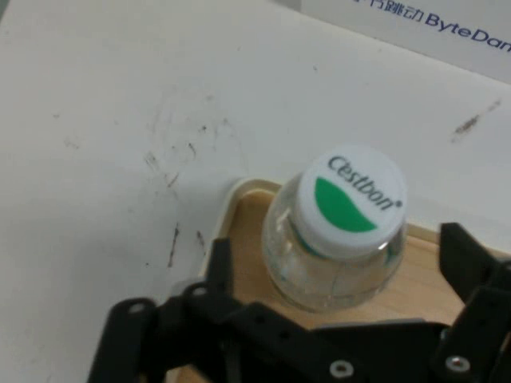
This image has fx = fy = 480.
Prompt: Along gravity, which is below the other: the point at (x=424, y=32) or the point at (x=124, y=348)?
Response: The point at (x=424, y=32)

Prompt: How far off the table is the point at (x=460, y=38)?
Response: 2.9 cm

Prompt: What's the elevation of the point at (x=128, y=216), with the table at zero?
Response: 0.0 cm

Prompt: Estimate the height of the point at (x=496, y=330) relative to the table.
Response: 21.1 cm

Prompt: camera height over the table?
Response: 32.1 cm

